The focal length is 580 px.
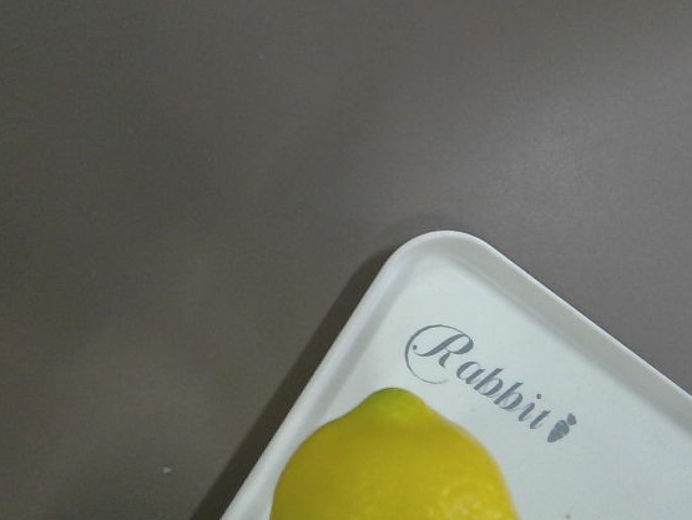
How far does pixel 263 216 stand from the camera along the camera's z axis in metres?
0.241

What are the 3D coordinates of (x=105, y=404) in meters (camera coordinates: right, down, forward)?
(-0.089, 0.053, 0.217)

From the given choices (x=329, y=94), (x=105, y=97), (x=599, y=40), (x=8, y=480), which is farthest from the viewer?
(x=599, y=40)

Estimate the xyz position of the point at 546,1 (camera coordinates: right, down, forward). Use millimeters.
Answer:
(103, -132, 292)

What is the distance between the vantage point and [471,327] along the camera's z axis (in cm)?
25.9

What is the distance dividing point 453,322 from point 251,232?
0.316 ft

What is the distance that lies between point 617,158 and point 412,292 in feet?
0.438

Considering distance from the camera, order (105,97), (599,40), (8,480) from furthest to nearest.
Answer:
(599,40), (105,97), (8,480)

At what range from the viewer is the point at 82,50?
230 millimetres

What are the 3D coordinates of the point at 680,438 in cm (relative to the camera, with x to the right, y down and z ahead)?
(16.2, 8.7, 28.0)

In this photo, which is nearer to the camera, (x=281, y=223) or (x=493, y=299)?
(x=281, y=223)

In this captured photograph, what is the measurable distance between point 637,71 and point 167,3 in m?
0.237

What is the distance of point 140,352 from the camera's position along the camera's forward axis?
223 mm

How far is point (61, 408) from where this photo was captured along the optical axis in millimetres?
213

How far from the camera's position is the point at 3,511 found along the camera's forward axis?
204 mm

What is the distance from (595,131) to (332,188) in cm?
14.2

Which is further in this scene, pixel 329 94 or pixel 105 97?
pixel 329 94

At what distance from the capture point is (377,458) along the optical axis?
0.496ft

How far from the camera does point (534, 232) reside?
0.899 ft

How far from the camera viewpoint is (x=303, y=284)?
0.794 feet

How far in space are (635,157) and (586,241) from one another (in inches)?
2.18

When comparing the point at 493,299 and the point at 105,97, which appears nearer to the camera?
the point at 105,97

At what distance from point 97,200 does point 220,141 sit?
5.3 centimetres
